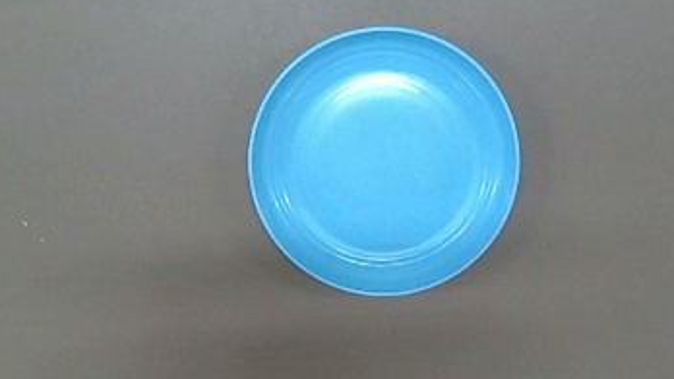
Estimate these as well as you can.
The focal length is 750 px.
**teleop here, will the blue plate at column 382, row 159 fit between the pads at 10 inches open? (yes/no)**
yes

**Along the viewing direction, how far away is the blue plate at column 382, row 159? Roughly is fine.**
approximately 22 inches

